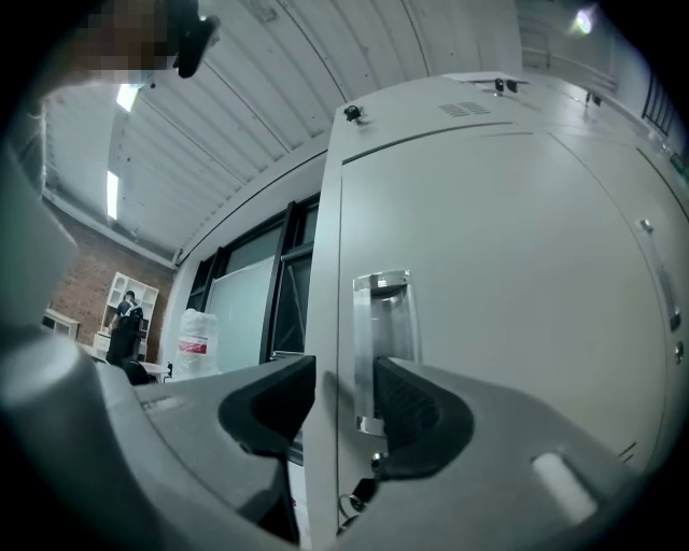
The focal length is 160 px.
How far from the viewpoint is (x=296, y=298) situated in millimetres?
1342

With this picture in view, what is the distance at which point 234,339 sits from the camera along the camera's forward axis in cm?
143.5

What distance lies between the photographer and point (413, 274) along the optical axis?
0.117 metres

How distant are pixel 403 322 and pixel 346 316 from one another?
0.042 m

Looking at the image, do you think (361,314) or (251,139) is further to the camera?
(251,139)

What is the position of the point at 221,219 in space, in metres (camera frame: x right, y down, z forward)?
(-1.724, -0.812, 1.904)

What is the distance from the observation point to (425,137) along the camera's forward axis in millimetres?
155

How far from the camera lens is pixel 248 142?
1.235 meters

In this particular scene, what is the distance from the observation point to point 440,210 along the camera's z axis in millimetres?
122

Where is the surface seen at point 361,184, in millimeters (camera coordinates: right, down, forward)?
(20, -105, 170)

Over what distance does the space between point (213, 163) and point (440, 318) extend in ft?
7.905

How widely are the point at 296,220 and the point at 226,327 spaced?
1.444m

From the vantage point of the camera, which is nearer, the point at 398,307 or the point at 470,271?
the point at 470,271

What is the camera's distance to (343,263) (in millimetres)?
139

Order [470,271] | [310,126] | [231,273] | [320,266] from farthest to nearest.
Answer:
[231,273] > [310,126] > [320,266] > [470,271]

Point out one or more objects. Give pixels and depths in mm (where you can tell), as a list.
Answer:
- door (506,269)
- handle (384,323): 116 mm

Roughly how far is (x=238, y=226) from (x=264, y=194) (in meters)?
0.751

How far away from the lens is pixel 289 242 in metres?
1.470
